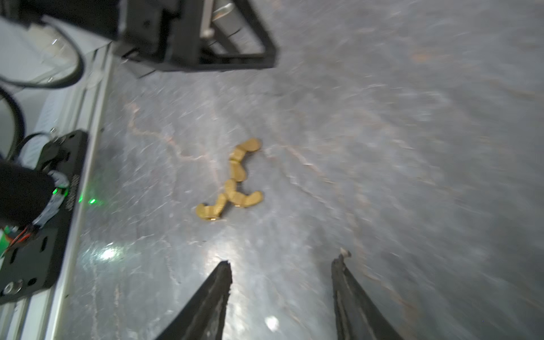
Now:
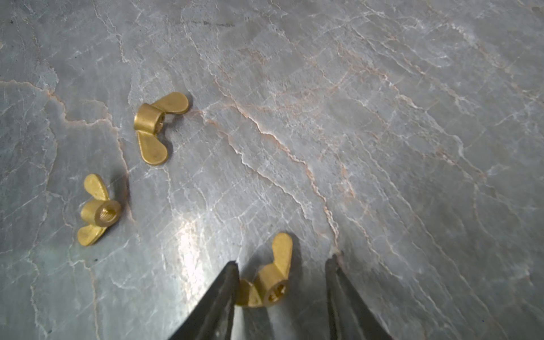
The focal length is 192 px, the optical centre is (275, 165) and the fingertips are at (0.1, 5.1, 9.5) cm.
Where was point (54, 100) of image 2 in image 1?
[172, 143]
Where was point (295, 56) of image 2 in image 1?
[325, 114]
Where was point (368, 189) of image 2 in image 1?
[376, 200]
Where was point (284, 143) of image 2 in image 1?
[319, 171]
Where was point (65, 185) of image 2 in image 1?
[182, 196]
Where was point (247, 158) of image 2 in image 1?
[295, 180]
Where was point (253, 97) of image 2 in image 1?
[298, 141]
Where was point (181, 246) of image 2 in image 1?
[256, 234]
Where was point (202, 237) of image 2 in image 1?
[269, 228]
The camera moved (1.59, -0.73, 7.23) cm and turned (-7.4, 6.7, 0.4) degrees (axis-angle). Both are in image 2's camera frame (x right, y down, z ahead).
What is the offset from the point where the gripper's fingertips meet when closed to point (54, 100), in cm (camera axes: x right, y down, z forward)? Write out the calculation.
Match in image 1: (172, 143)
Lens distortion: small
With the camera's turn undone = (172, 143) rotated by (7.4, -6.7, -0.4) degrees = (138, 116)
Shift in x = 138 − 54 = 84 px
Pixels from centre = 138 − 275 = -137 px
Depth = (focal length × move right − pixels from centre × move ahead) / shift = (192 × 1.59 − (-137) × 7.23) / 84 = (305.28 − (-990.51)) / 84 = 1295.79 / 84 = 15.4 cm
Right of the camera ≈ -17.8 cm
Down from the camera ≈ -4.9 cm
Offset = (right, down, depth) − fingertips = (-17.8, -4.9, 15.4) − (0.1, 5.1, 9.5) = (-17.9, -10.0, 5.9) cm
Between the fingers? no
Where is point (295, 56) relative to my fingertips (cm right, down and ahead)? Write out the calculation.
Match in image 1: (325, 114)
Lens distortion: small
With the camera's turn undone = (325, 114) rotated by (7.4, -6.7, -0.4) degrees = (303, 88)
Shift in y = 88 − 56 = 32 px
Pixels from centre = 88 − 165 = -77 px
Depth = (focal length × move down − pixels from centre × move ahead) / shift = (192 × (-0.73) − (-77) × 7.23) / 32 = (-140.16 − (-556.71)) / 32 = 416.55 / 32 = 13.0 cm
Right of the camera ≈ 1.3 cm
Down from the camera ≈ -6.9 cm
Offset = (right, down, depth) − fingertips = (1.3, -6.9, 13.0) − (0.1, 5.1, 9.5) = (1.2, -12.0, 3.5) cm
Between the fingers? no
